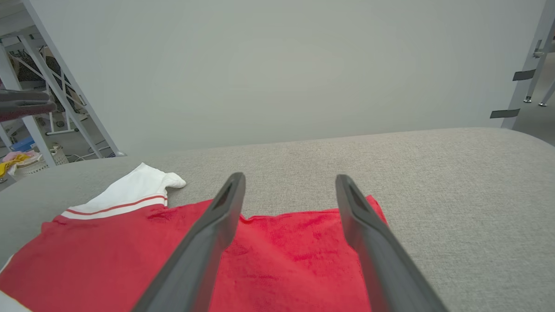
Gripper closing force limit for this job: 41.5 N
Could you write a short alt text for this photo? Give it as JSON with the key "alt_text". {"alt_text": "Two dark gripper fingers over a red and white garment on a speckled grey surface, with a pale panel behind"}
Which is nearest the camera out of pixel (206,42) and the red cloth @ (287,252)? red cloth @ (287,252)
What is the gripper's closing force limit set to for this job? 41.5 N
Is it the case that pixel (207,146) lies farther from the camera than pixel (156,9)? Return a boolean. true
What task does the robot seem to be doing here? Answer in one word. Folding
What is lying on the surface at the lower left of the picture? It is a piece of red fabric with white parts, which looks like a garment.
